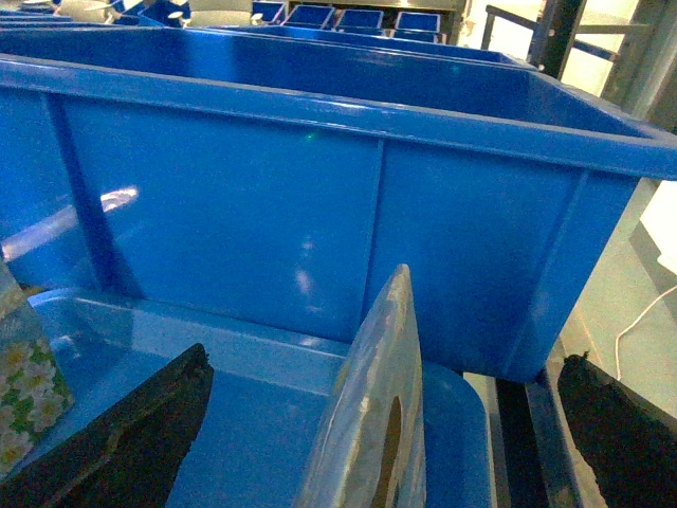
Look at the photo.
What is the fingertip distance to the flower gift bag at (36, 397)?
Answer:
Around 23 centimeters
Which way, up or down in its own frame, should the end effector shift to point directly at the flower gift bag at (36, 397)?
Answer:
Down
